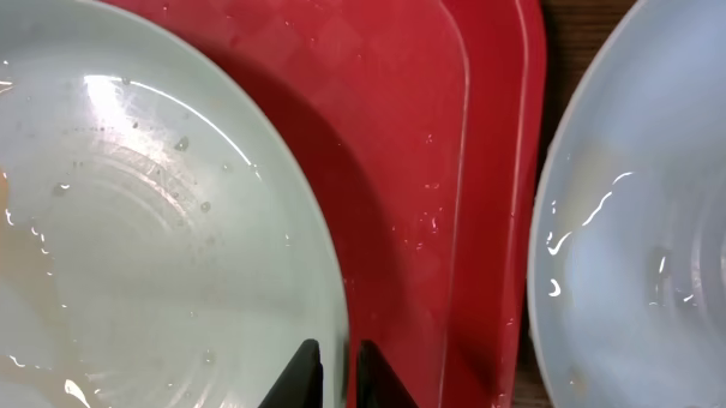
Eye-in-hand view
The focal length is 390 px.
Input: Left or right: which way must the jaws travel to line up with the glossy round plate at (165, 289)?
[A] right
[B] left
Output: B
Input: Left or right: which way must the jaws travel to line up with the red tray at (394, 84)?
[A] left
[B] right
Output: B
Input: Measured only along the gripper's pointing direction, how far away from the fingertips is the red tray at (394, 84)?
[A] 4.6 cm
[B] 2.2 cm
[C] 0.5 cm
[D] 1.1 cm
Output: A
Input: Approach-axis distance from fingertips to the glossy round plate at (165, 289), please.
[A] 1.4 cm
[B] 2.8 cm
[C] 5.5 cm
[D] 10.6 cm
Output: B
